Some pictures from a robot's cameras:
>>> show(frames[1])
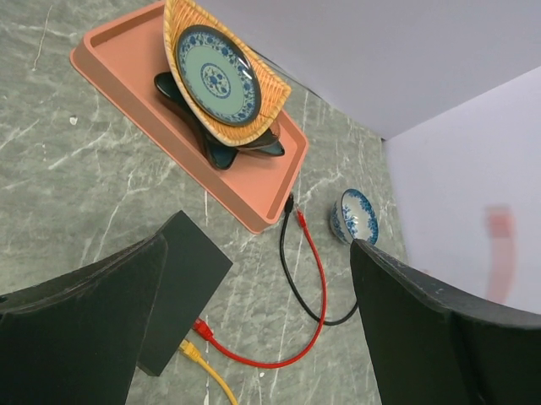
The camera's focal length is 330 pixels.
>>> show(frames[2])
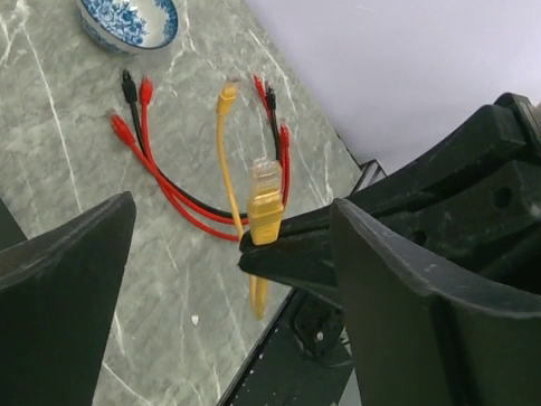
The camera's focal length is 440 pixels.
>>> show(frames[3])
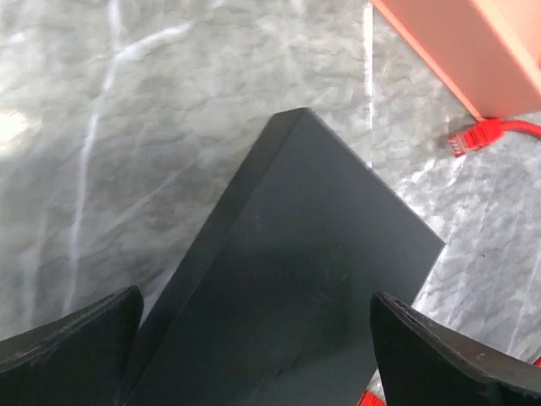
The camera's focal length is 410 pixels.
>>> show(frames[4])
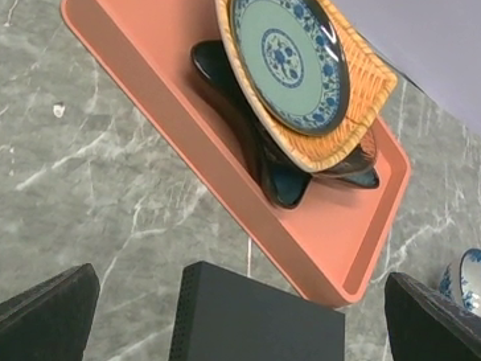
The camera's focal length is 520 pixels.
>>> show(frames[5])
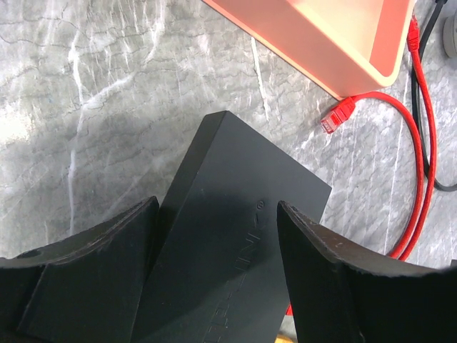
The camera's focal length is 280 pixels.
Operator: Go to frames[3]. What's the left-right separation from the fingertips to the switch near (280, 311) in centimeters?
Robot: Approximately 1.1 cm right.
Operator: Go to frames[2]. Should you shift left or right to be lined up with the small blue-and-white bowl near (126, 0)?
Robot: Going by the photo, left.
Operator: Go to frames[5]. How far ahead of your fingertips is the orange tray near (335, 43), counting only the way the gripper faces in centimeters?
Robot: That'd be 8.8 cm.
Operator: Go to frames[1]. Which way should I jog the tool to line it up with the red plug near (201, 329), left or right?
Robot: Left, judging by the image.
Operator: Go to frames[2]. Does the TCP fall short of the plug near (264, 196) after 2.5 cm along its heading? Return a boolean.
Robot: false
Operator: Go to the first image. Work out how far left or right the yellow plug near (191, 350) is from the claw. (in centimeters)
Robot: 8.3 cm left or so.
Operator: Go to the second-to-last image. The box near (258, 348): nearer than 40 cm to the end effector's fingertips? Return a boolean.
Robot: true
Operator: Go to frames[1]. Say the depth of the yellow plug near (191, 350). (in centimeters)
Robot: It's 37.3 cm away.
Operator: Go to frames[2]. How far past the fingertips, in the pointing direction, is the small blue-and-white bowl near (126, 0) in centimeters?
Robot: About 38.4 cm, forward only.
